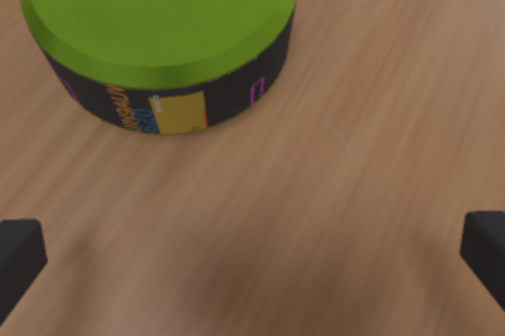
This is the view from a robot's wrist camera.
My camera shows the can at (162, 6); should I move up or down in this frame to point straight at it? Up.
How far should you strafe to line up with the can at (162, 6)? 26 millimeters to the left.
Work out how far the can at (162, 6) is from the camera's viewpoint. 130 millimeters.
